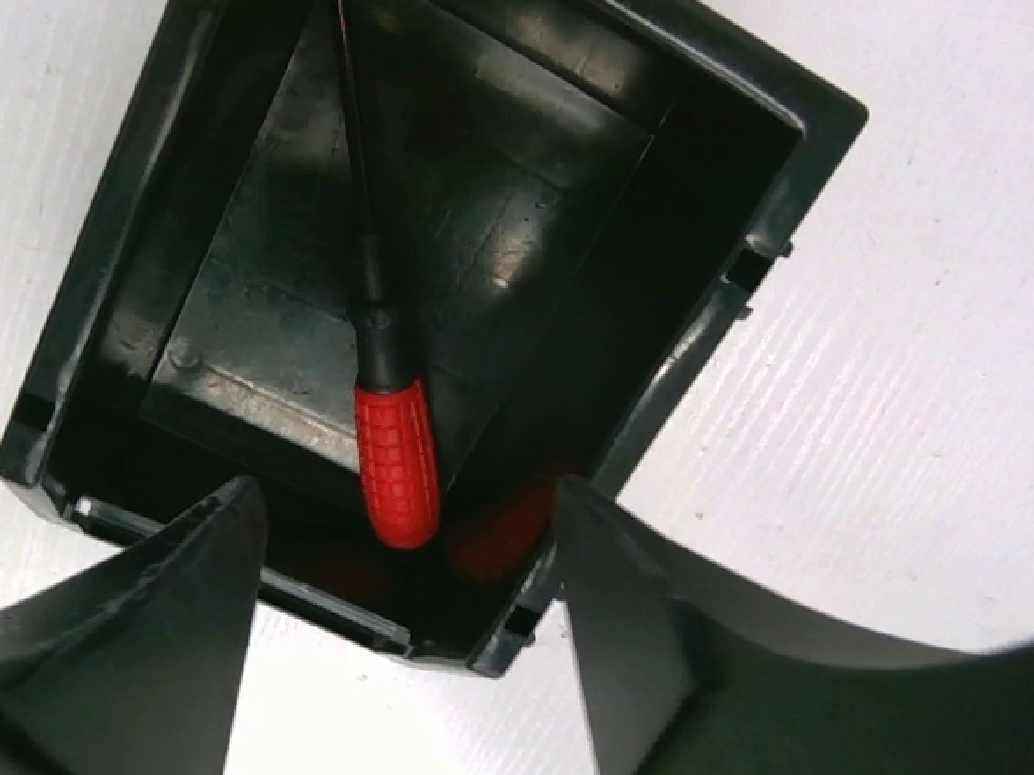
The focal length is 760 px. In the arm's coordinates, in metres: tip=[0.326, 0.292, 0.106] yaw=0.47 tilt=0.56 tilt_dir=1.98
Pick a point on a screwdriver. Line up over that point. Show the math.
Screwdriver: pixel (393, 424)
Going straight down, the gripper lands at: (404, 388)
Gap right in the image ≈ -0.003 m
Gap up in the image ≈ -0.010 m
Image right, in the arm's axes = (cos(yaw), sin(yaw)) = (cos(0.47), sin(0.47)) = (0.892, 0.453)
Image up, in the arm's axes = (-sin(yaw), cos(yaw)) = (-0.453, 0.892)
Move = gap right × image right + gap up × image up = -0.003 × (0.892, 0.453) + (-0.010) × (-0.453, 0.892) = (0.002, -0.010) m
Target = tip + move = (0.326, 0.292) + (0.002, -0.010) = (0.328, 0.282) m
Length of the move = √(0.002² + (-0.010)²) = 0.010 m
Lined up to begin with (within 0.02 m)? 0.010 < 0.02, so yes
